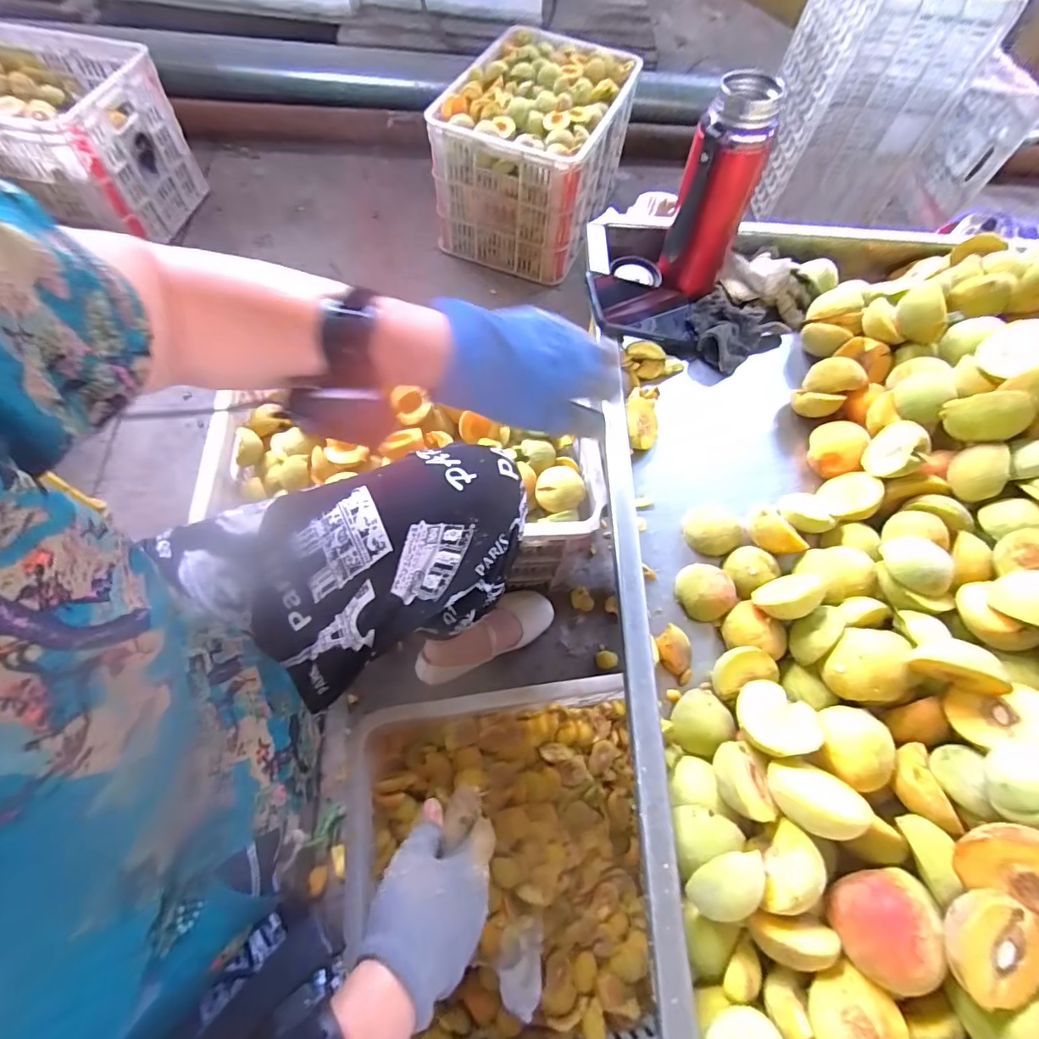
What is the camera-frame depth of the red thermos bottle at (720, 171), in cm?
54.2
